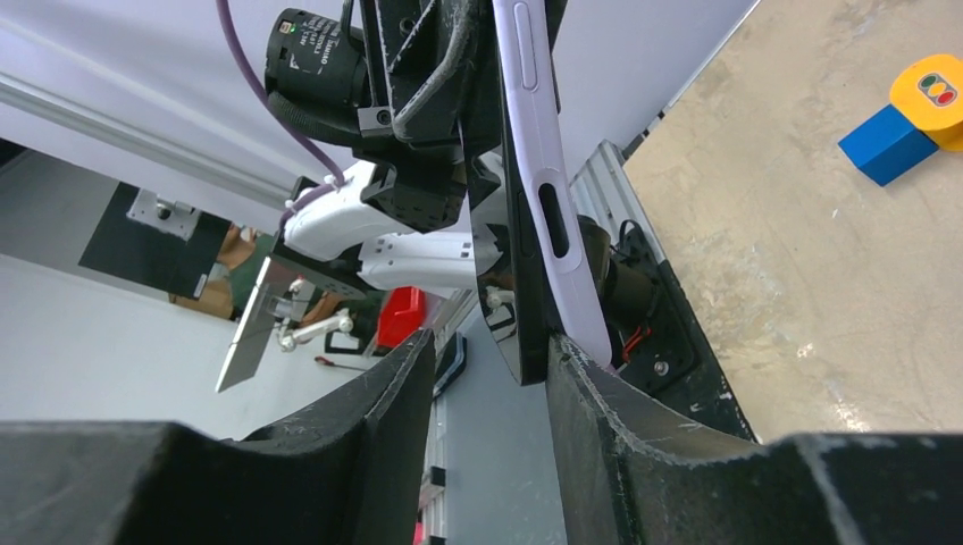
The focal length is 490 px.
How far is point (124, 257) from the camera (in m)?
1.008
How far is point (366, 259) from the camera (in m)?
0.523
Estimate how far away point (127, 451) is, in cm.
3.4
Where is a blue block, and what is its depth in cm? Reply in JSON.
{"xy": [884, 147], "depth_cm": 33.0}
